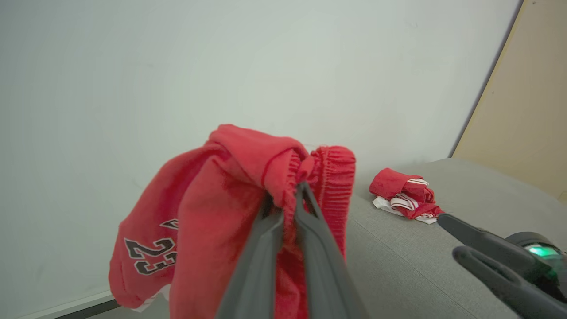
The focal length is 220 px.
**Question:** Estimate the real-world distance between the spot at pixel (252,242) and the spot at pixel (264,230). (Unit: millimeters)
**Answer:** 7 millimeters

**Question:** Estimate the real-world distance between the spot at pixel (435,19) and the spot at pixel (372,86). (Unit: millimeters)
**Answer:** 374 millimeters

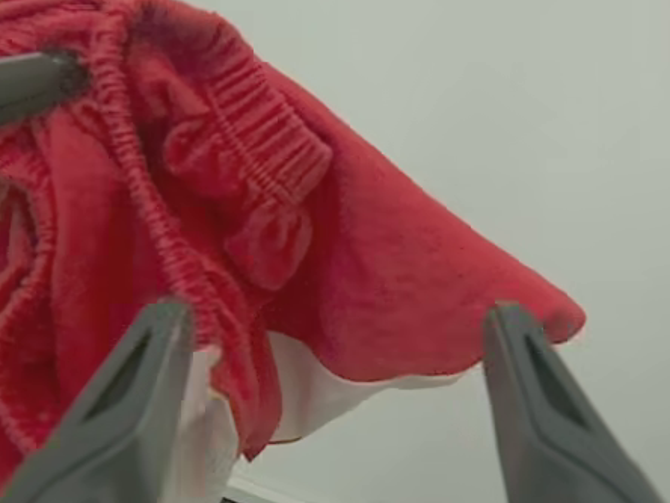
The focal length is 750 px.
**Question:** Estimate the real-world distance between the spot at pixel (89,198) and the spot at pixel (415,328). (Unit: millimeters)
**Answer:** 87 millimeters

**Question:** Estimate the real-world distance between the spot at pixel (97,79) and the spot at pixel (243,284). (Unit: millimeters)
**Answer:** 61 millimeters

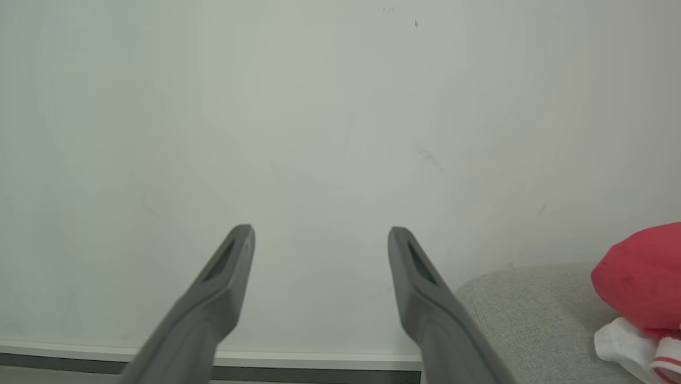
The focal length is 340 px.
**Question:** Estimate the real-world distance between the spot at pixel (286,49) and the spot at pixel (560,151). (Unit: millimeters)
**Answer:** 385 millimeters

**Question:** Estimate the real-world distance between the spot at pixel (64,235) and the spot at pixel (437,4). (Unit: millimeters)
**Answer:** 677 millimeters

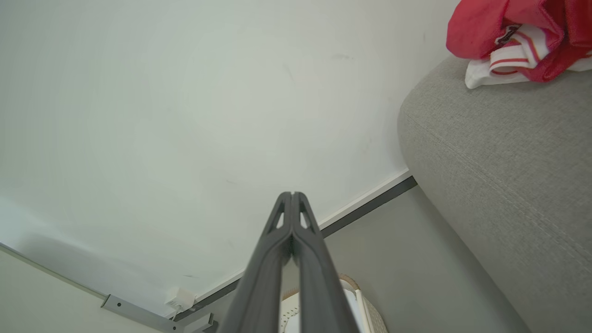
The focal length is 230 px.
**Question:** Estimate the real-world distance between the spot at pixel (465,159) and the spot at pixel (150,40). (Unit: millimeters)
**Answer:** 611 millimeters

**Question:** Estimate the real-world distance between the spot at pixel (422,212) and the spot at pixel (131,15). (Unit: millimeters)
**Answer:** 828 millimeters

